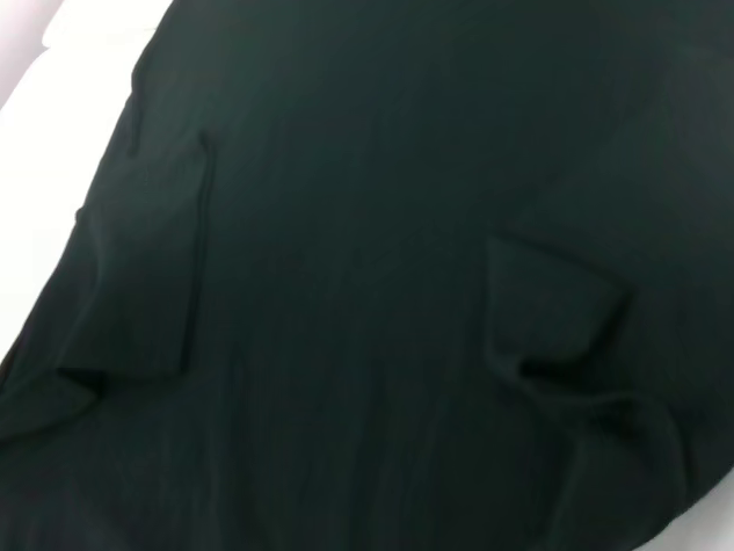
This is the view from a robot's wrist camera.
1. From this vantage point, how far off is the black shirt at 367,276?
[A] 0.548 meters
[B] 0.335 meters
B
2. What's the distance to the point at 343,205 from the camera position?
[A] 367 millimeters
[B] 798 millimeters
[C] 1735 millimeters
A
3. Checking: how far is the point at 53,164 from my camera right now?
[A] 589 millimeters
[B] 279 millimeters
A
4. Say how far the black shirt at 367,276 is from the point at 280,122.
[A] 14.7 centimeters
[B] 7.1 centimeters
A
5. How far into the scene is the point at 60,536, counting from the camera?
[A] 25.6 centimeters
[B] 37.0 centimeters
B
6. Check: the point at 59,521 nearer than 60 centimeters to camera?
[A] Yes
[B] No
A
